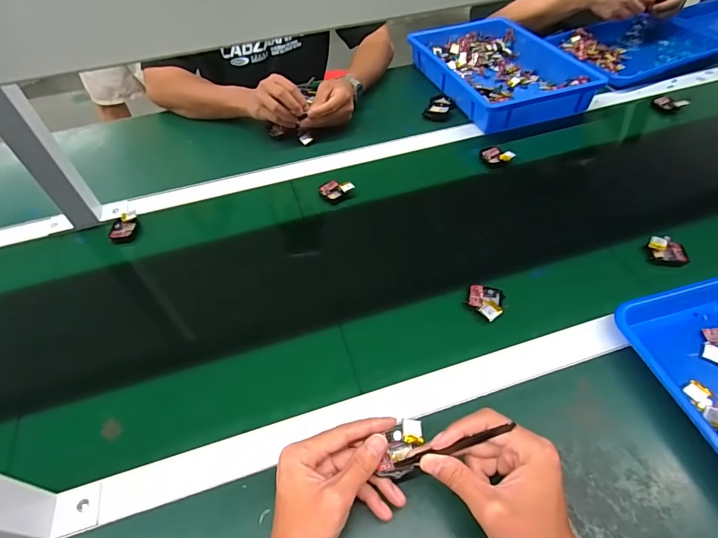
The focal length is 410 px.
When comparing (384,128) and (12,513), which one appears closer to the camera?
(12,513)

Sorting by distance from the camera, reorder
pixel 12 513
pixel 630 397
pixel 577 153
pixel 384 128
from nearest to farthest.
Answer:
pixel 12 513 → pixel 630 397 → pixel 384 128 → pixel 577 153

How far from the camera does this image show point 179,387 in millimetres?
437

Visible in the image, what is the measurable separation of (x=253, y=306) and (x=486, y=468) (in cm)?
54.2

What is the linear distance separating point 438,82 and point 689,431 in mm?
724

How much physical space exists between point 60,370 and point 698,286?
935 millimetres

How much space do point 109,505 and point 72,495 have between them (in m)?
0.039

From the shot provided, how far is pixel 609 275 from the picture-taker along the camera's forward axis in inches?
20.64

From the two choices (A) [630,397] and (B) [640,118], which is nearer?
(A) [630,397]

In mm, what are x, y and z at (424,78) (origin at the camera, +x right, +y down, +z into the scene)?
(147, -427, 906)

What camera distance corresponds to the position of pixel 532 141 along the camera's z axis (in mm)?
733

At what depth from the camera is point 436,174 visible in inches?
26.60

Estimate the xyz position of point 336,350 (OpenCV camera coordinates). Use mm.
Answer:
(-26, 95, 473)

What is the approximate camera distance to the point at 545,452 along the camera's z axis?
0.300 m

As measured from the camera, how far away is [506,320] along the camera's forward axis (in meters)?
0.489

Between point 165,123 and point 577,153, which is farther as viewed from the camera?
point 577,153

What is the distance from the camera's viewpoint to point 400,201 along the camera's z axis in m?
0.655

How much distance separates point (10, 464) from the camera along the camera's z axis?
0.411m

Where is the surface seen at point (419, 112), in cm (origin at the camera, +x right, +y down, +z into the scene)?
(11.9, -30.8, 79.3)

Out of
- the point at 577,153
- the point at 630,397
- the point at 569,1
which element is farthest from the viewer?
the point at 577,153

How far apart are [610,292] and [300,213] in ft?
1.467

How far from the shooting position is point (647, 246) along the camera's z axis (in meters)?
0.546

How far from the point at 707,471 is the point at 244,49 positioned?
0.999m
